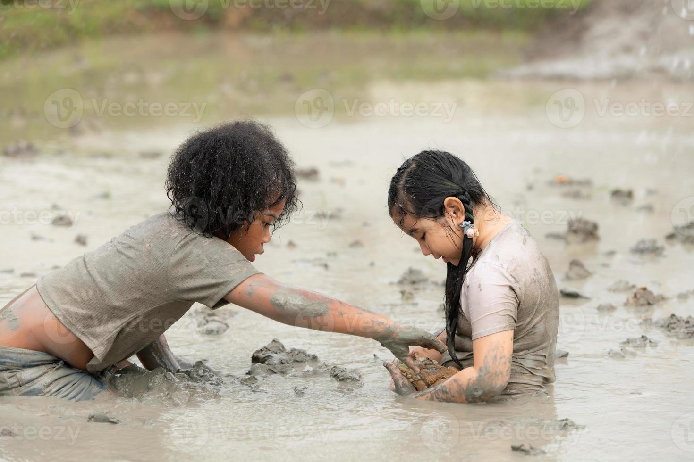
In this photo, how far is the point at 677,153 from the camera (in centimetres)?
1722

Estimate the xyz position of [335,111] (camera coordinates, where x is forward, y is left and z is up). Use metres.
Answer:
(22.34, 0.15, 1.66)

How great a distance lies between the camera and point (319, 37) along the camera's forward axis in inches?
1486

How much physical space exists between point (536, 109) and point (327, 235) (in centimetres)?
1188

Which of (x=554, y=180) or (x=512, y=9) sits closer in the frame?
(x=554, y=180)

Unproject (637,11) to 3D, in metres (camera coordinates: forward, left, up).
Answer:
(33.84, -6.07, 4.60)

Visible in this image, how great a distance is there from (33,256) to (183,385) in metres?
3.73

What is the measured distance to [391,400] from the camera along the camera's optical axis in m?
6.34

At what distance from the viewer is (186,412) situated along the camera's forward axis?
5.95m

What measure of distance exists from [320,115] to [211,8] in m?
17.4

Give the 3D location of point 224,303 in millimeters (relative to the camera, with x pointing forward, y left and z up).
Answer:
(5922, 448, -267)

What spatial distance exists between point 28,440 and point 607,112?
17.8 meters

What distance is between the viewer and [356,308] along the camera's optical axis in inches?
236

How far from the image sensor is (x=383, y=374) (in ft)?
23.2

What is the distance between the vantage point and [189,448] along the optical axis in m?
5.28

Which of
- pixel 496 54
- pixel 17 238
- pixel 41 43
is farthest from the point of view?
pixel 496 54

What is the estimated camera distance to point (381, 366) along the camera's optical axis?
7.28 meters

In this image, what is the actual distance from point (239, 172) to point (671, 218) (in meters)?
7.13

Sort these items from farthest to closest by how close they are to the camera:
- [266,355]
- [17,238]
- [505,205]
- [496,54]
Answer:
[496,54] → [505,205] → [17,238] → [266,355]

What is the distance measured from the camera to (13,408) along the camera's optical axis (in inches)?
228

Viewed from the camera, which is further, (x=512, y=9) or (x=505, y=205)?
(x=512, y=9)

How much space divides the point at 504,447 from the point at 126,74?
22.2 m

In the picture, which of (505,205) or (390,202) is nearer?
(390,202)
